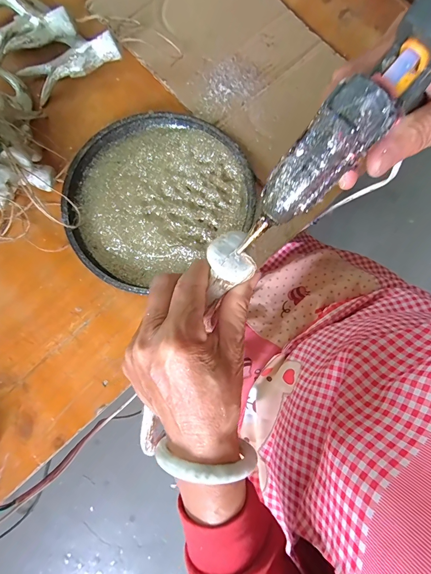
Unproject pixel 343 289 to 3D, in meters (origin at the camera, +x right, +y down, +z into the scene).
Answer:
(0.179, 0.004, 0.435)

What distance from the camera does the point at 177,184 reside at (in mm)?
398

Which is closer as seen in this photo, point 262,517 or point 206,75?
point 262,517

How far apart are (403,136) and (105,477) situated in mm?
1089

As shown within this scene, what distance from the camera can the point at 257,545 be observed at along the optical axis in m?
0.210

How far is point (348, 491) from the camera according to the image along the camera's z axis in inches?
7.84

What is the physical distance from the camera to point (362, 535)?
0.179 metres

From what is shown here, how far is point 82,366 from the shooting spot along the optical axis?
0.365 meters

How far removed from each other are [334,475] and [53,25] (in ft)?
1.921

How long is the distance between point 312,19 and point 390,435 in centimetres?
53.5

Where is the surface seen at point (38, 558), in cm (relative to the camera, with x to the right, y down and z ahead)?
(-48.3, 74.3, 85.0)

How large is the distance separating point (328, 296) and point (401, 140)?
293 millimetres

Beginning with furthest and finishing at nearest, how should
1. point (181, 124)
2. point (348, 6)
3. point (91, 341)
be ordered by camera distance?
1. point (348, 6)
2. point (181, 124)
3. point (91, 341)

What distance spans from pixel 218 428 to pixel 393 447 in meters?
0.115

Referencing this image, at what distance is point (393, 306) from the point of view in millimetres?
399

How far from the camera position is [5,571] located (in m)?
0.835

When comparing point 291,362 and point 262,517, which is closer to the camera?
point 262,517

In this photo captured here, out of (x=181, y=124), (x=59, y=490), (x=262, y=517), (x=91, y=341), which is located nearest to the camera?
(x=262, y=517)

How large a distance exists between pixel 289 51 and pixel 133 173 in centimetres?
27.4

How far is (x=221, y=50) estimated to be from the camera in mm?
427

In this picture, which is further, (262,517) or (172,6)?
(172,6)

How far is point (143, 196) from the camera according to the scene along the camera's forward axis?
1.283ft

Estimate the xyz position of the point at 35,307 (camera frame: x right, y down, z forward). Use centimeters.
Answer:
(-21.8, 2.5, 37.7)
